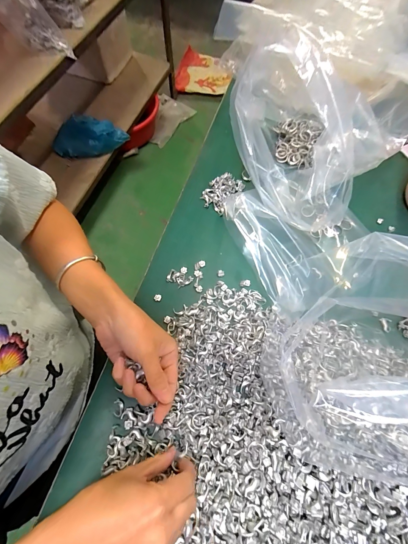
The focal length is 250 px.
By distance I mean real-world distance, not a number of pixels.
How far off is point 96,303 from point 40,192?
0.517 feet

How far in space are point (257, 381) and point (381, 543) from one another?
0.537 feet

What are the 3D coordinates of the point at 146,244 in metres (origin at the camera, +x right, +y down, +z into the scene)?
(-0.279, -0.133, 1.219)

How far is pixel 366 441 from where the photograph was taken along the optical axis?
0.790 feet

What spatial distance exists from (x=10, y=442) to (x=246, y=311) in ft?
0.902

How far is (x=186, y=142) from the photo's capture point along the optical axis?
1.388 m

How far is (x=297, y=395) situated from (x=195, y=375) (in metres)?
0.121

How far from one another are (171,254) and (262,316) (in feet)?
0.532

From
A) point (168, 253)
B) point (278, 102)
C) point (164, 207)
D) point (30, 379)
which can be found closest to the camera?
point (30, 379)

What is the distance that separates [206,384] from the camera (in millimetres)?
305

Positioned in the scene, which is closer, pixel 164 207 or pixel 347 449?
pixel 347 449

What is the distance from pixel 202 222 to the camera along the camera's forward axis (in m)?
0.409

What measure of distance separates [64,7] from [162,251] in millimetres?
930

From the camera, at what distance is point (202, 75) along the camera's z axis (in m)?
1.594

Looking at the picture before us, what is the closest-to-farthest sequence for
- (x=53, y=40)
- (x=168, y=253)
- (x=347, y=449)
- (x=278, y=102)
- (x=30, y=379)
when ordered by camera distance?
(x=30, y=379) < (x=347, y=449) < (x=168, y=253) < (x=278, y=102) < (x=53, y=40)

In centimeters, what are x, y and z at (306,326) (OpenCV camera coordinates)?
(13.9, 7.4, 33.1)

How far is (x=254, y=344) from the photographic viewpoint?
0.320m

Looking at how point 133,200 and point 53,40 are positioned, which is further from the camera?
point 133,200

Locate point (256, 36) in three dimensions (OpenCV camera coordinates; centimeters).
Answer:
(10.9, -48.5, 51.7)

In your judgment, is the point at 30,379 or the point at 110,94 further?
the point at 110,94

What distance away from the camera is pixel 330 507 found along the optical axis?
230mm

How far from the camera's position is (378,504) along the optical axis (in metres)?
0.224

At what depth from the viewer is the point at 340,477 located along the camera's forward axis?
240 mm
